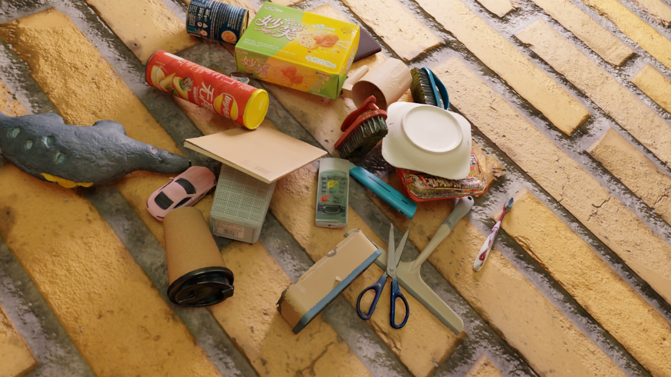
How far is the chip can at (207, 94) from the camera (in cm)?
84.4
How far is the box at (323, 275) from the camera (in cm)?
72.5
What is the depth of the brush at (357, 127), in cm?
85.5
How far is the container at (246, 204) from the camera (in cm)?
76.2
